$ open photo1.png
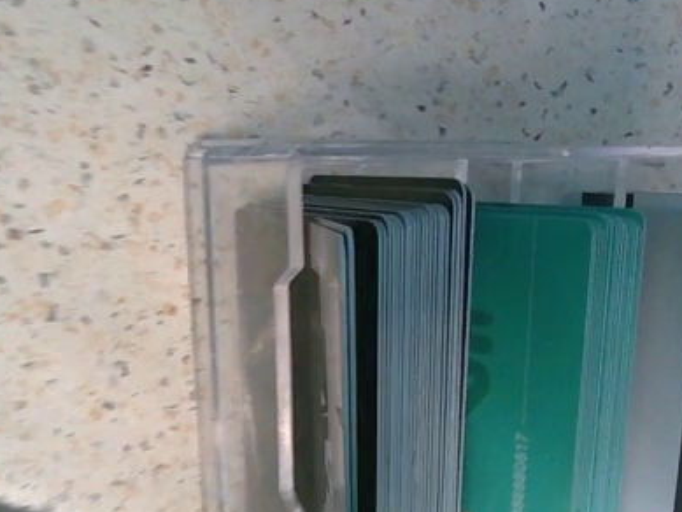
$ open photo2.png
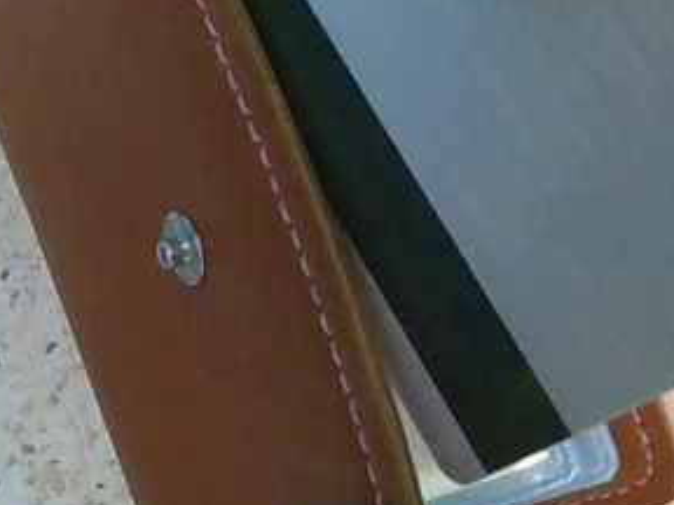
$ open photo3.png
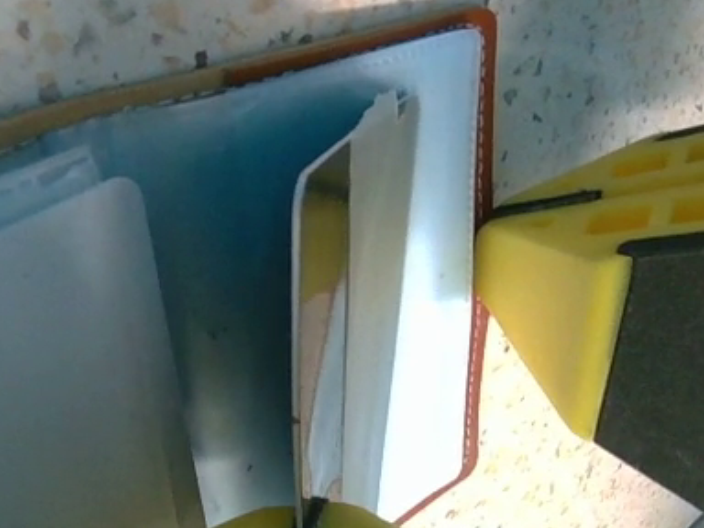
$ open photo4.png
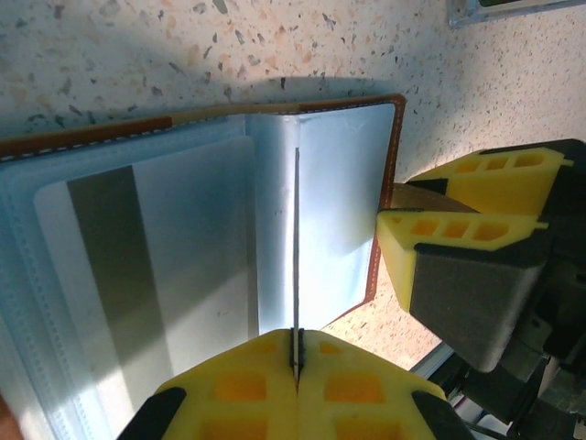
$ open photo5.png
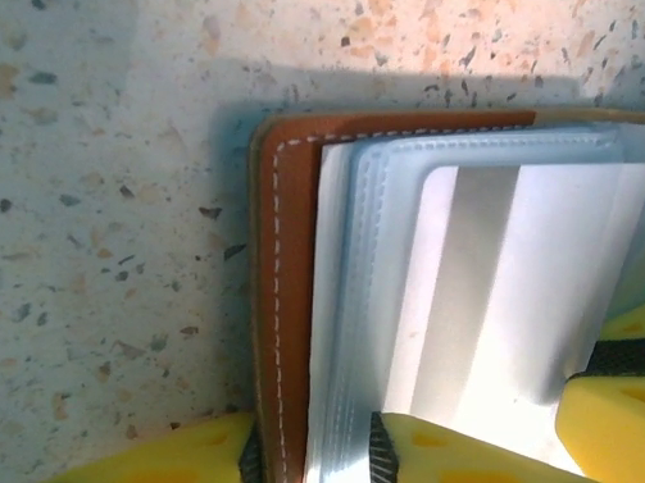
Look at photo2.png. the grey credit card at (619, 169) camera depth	0.078 metres
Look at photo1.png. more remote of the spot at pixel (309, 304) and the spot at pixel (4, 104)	the spot at pixel (4, 104)
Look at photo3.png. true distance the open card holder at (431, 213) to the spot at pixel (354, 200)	0.039 metres
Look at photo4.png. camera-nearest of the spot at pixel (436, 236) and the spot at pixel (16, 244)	the spot at pixel (16, 244)
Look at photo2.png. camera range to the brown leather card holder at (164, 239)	0.110 metres
